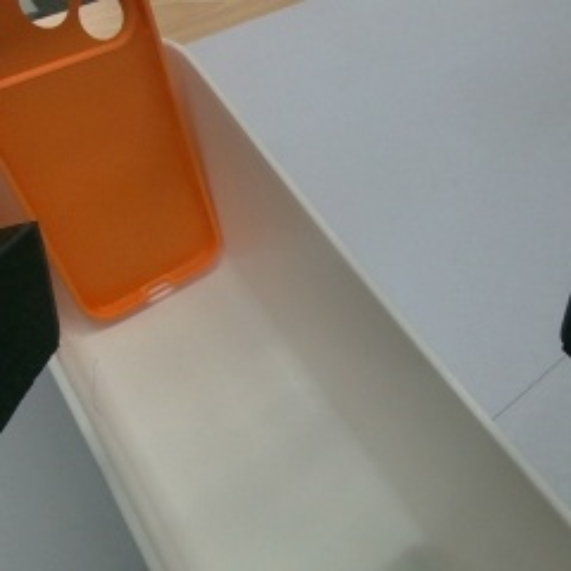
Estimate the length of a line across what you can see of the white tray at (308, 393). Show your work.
Actual size ≈ 9.4 cm
Edge pixels: (129, 526), (388, 310)
Size in pixels = √((388 - 129)² + (526 - 310)²) = 337 px
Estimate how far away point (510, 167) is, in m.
0.322
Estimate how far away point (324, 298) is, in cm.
19.0
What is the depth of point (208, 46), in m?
0.348
